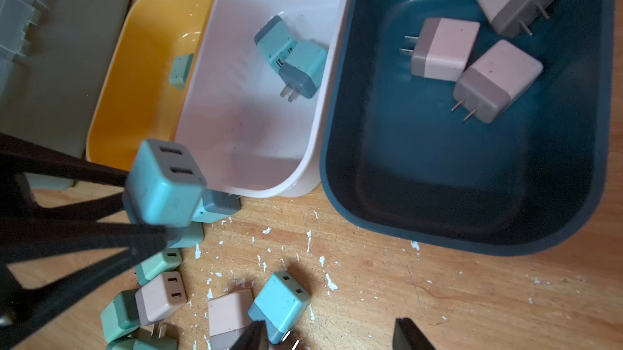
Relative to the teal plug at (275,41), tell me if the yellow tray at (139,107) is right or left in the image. left
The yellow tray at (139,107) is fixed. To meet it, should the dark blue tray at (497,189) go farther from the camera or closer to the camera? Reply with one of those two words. farther
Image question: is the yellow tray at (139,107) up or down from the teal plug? down
